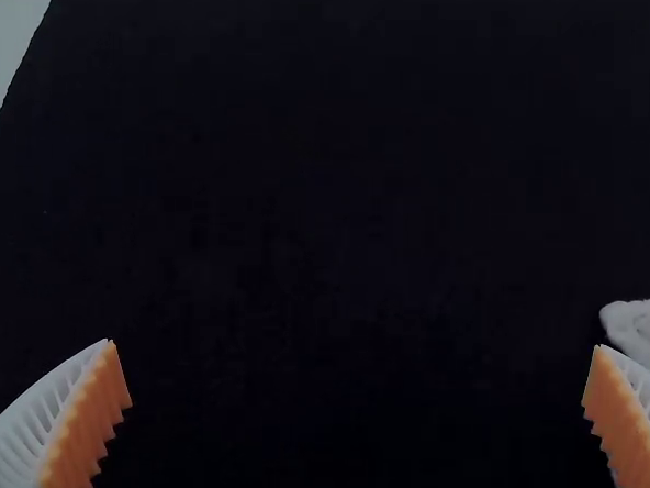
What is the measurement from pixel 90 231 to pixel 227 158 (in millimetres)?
71

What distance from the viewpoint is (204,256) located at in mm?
233

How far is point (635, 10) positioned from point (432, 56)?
0.233 meters

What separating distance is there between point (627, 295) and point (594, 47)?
208mm

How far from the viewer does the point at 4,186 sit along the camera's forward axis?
0.252 meters

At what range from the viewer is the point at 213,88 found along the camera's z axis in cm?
29.8

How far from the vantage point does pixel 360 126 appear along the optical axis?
0.931ft

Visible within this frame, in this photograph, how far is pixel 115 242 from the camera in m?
0.235

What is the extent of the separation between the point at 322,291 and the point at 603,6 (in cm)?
35.3

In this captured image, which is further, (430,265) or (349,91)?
(349,91)

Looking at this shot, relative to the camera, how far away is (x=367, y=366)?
208mm

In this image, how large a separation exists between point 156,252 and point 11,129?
0.130 metres

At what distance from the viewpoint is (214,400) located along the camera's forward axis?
19.7 cm

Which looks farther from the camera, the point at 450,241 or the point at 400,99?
the point at 400,99

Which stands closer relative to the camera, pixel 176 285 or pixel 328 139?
pixel 176 285

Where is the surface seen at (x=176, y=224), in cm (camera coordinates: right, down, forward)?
(-6.1, -0.8, 24.2)

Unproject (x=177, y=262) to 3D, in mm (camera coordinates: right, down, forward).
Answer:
(-58, 7, 231)

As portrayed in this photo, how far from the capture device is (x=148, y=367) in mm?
202

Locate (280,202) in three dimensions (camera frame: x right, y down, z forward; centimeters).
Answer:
(-1.9, -1.7, 25.2)

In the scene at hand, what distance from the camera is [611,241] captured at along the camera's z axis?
250 millimetres

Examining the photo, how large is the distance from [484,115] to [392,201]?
0.082 metres
